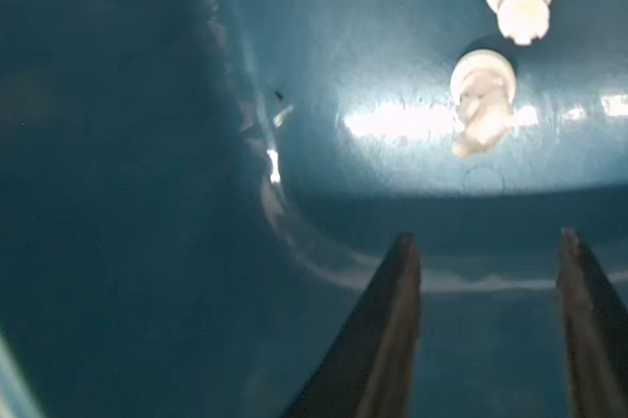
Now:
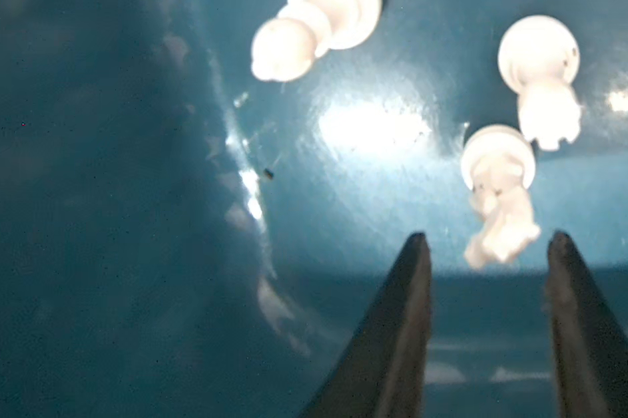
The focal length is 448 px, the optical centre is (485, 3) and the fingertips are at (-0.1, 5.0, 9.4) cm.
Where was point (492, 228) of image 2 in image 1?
[474, 121]
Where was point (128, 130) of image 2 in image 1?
[159, 36]
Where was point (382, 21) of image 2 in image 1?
out of view
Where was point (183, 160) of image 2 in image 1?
[203, 75]
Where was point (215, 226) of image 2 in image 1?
[230, 139]
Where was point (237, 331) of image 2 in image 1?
[250, 240]
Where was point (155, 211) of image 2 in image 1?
[180, 113]
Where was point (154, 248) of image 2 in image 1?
[179, 145]
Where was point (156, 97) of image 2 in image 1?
[182, 11]
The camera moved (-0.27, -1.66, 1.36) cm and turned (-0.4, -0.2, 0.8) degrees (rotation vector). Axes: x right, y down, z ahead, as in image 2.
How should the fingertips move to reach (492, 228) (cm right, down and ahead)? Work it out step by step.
Same point in image 1: (474, 121)
Lens distortion: small
Corrected for the turn = (474, 121) rotated by (0.4, 0.2, -0.8) degrees = (477, 118)
Parallax in y = 118 - 228 = -110 px
Pixels from centre = 118 - 3 = 115 px
Depth = (focal length * move down - pixels from centre * move ahead) / parallax = (448 * (-1.66) - 115 * 1.36) / (-110) = (-743.68 - 156.4) / (-110) = -900.08 / (-110) = 8.2 cm
Right of the camera: about 0.1 cm
Down from the camera: about 3.9 cm
From the fingertips = (right, down, depth) - fingertips = (0.1, 3.9, 8.2) - (-0.1, 5.0, 9.4) = (0.2, -1.1, -1.2) cm
Between the fingers? maybe
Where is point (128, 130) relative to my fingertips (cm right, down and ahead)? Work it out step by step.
Same point in image 1: (159, 36)
Lens distortion: small
Corrected for the turn = (159, 36) rotated by (0.4, 0.2, -0.8) degrees = (162, 37)
Parallax in y = 37 - 130 = -93 px
Pixels from centre = 37 - 3 = 34 px
Depth = (focal length * move down - pixels from centre * move ahead) / parallax = (448 * (-1.66) - 34 * 1.36) / (-93) = (-743.68 - 46.24) / (-93) = -789.92 / (-93) = 8.5 cm
Right of the camera = (x - centre x) * depth / focal length = (128 - 485) * 8.5 / 448 = -6.8 cm
Down from the camera = (y - centre y) * depth / focal length = (130 - 3) * 8.5 / 448 = 2.4 cm
From the fingertips = (right, down, depth) - fingertips = (-6.8, 2.4, 8.5) - (-0.1, 5.0, 9.4) = (-6.7, -2.6, -0.9) cm
Between the fingers? no
